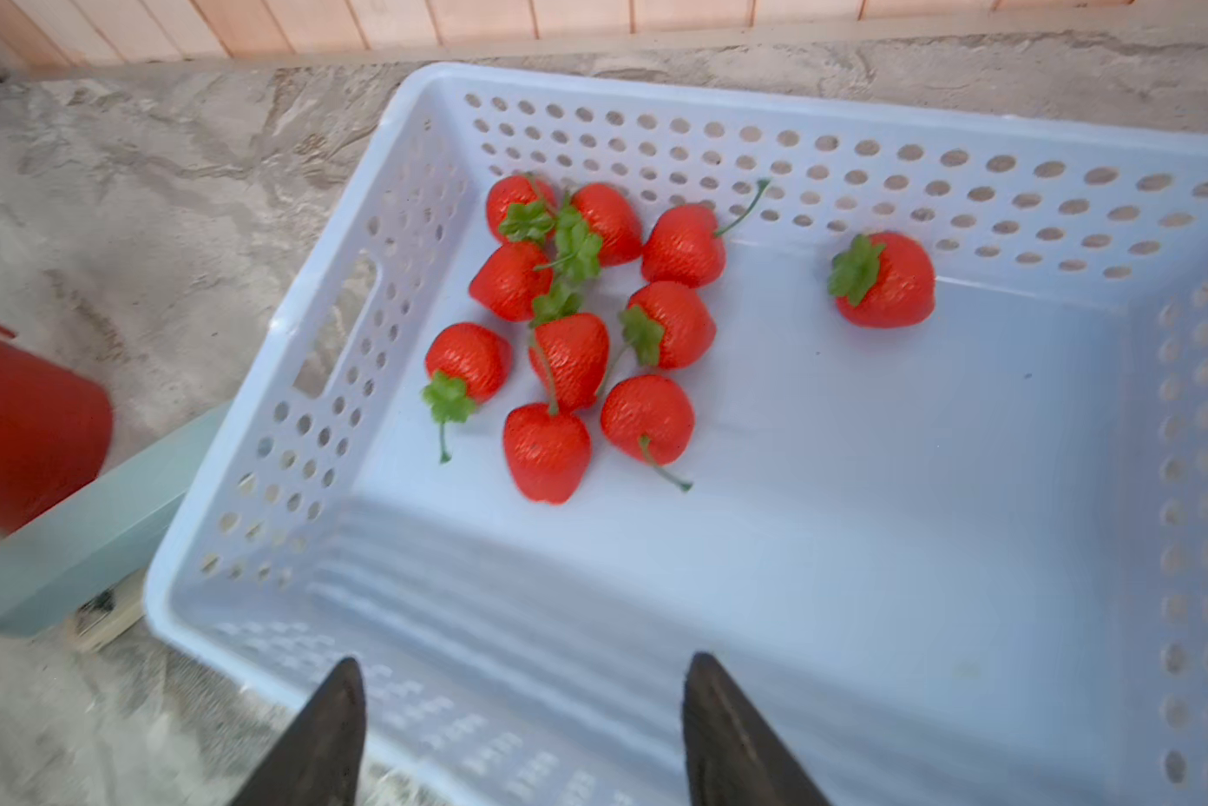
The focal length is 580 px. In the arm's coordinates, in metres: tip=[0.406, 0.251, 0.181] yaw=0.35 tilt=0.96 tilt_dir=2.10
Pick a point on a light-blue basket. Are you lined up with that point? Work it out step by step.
Light-blue basket: pixel (903, 567)
Going straight down, the gripper lands at: (633, 685)
Offset right in the picture ≈ 0.110 m
Offset up in the picture ≈ 0.040 m
Picture right, in the arm's axes = (cos(yaw), sin(yaw)) = (cos(0.35), sin(0.35)) = (0.939, 0.343)
Picture up, in the arm's axes = (-sin(yaw), cos(yaw)) = (-0.343, 0.939)
Move = offset right * picture right + offset up * picture up = 0.110 * (0.939, 0.343) + 0.040 * (-0.343, 0.939) = (0.090, 0.075) m
Goal = tip + move = (0.406, 0.251) + (0.090, 0.075) = (0.496, 0.326) m
Length of the move = sqrt(0.090^2 + 0.075^2) = 0.117 m
Lined up (within 0.02 m)? 0.117 >= 0.02, so no
